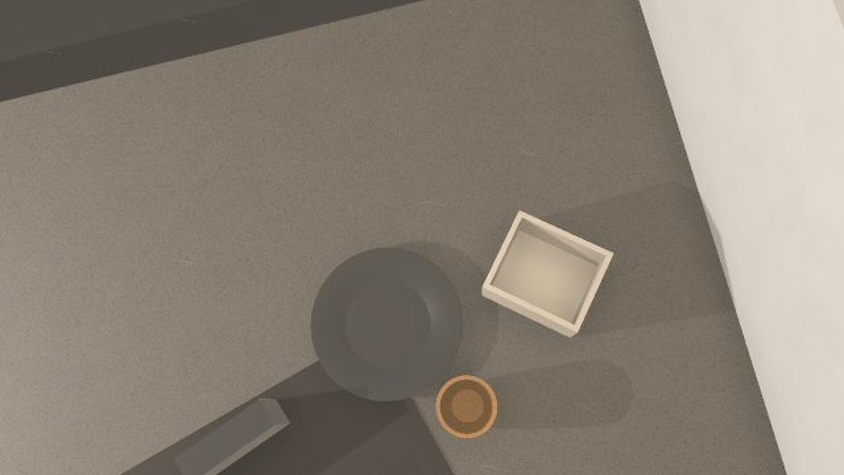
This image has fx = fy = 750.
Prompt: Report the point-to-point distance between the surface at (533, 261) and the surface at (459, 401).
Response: About 19.0 cm.

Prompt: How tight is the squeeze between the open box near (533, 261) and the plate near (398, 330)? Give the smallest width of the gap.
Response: About 2.8 cm.

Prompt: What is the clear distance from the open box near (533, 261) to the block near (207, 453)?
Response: About 27.8 cm.

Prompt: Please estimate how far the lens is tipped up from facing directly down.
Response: About 13 degrees.

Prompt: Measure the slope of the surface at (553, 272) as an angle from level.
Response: About 0 degrees.

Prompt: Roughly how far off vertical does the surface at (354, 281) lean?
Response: About 69 degrees.

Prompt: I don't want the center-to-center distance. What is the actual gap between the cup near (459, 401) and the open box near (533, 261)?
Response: About 9.3 cm.

